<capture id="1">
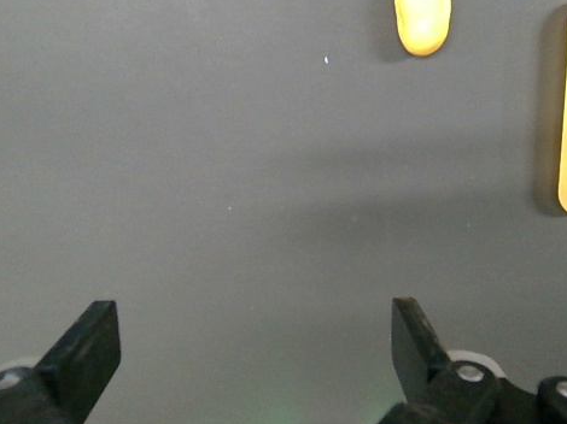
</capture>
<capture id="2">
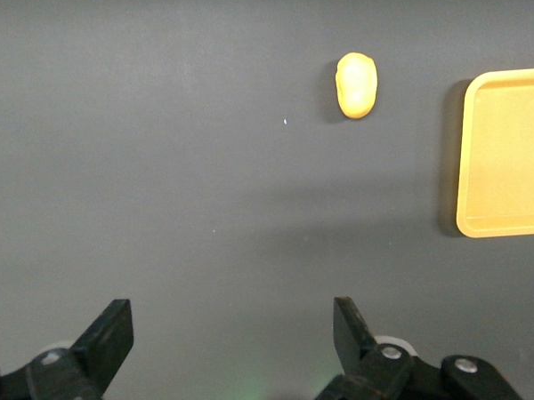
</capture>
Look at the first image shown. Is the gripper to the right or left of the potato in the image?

left

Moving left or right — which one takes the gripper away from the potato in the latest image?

left

